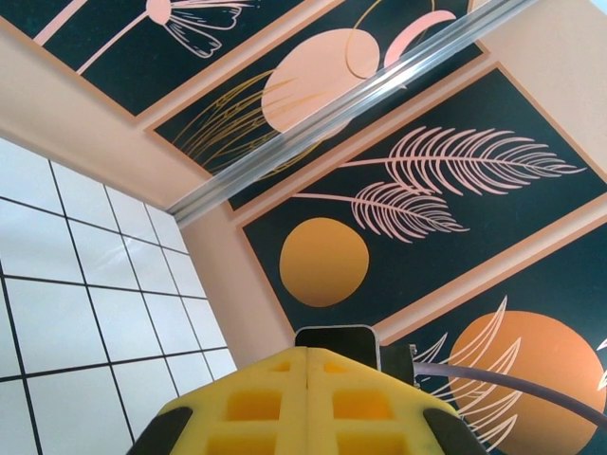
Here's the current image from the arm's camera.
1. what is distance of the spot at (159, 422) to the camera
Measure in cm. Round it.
6
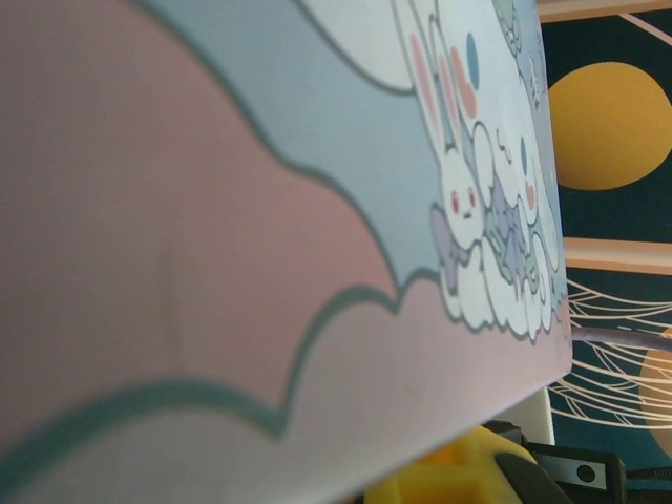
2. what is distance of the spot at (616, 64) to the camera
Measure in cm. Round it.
57
